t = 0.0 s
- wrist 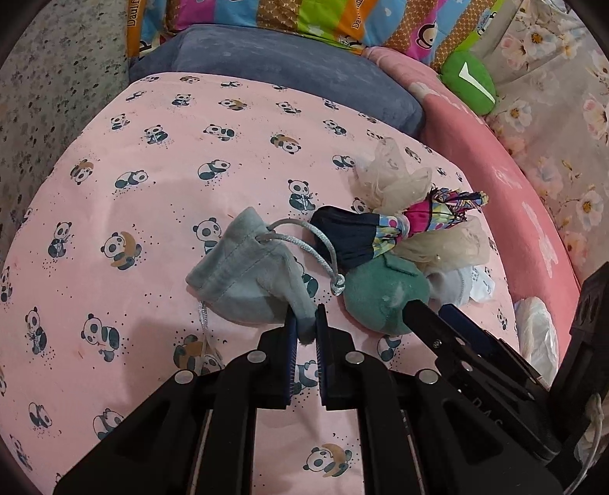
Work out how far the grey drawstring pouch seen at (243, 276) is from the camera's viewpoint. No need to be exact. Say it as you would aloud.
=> thirteen centimetres
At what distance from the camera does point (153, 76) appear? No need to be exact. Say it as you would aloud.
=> twenty-six centimetres
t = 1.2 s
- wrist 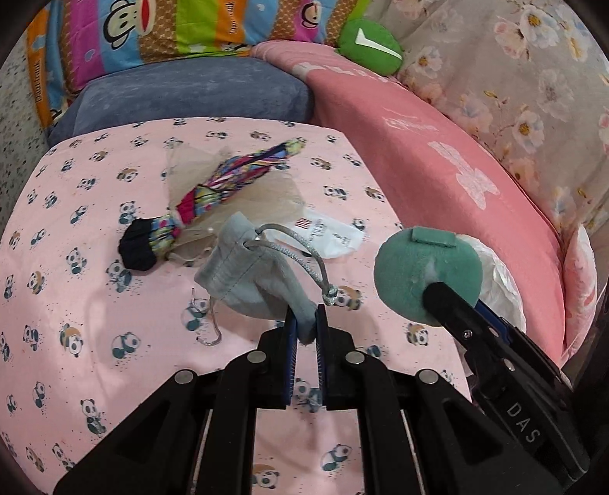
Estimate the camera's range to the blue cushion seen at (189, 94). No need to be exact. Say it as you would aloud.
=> forty-five centimetres
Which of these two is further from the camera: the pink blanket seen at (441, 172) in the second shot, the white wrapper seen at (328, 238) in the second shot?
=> the pink blanket
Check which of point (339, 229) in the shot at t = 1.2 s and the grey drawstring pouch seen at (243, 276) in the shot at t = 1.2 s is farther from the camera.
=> point (339, 229) in the shot at t = 1.2 s
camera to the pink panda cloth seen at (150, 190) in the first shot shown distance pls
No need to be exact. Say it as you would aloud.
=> seventeen centimetres
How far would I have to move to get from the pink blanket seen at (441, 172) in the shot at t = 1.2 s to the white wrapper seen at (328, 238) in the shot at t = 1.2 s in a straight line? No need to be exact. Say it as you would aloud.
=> thirty-five centimetres
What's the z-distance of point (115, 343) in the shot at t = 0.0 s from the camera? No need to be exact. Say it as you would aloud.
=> eleven centimetres
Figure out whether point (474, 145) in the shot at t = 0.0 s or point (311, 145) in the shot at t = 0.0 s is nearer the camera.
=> point (311, 145) in the shot at t = 0.0 s
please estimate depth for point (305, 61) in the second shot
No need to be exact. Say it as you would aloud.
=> sixty-six centimetres
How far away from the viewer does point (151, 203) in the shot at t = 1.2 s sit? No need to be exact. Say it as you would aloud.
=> twenty-five centimetres
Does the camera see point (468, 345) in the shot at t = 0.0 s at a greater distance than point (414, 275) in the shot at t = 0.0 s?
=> no
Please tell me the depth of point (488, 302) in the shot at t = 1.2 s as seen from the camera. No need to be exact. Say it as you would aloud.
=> thirty-nine centimetres
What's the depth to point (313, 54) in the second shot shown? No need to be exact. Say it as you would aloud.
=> seventy-five centimetres
